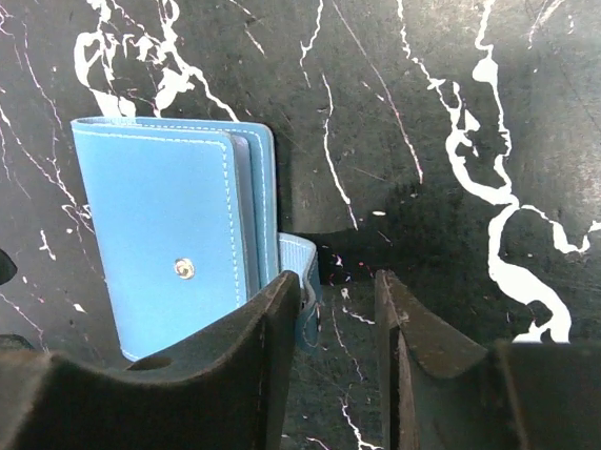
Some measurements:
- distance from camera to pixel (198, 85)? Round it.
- 17 cm.
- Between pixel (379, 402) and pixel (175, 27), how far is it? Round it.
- 16 cm.
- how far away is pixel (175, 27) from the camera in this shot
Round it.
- 17 cm.
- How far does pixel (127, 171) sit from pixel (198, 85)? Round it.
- 4 cm.
